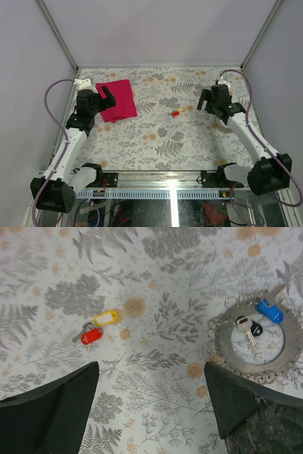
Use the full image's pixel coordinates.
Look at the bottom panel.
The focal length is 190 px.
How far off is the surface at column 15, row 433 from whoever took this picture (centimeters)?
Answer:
The surface at column 15, row 433 sits about 6 centimeters away.
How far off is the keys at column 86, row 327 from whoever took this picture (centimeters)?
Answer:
The keys at column 86, row 327 sits about 36 centimeters away.
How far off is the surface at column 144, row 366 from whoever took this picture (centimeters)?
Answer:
The surface at column 144, row 366 sits about 34 centimeters away.
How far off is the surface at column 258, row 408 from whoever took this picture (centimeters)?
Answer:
The surface at column 258, row 408 sits about 7 centimeters away.
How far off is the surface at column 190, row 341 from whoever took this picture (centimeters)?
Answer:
The surface at column 190, row 341 sits about 33 centimeters away.
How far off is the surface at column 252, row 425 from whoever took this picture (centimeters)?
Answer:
The surface at column 252, row 425 sits about 8 centimeters away.
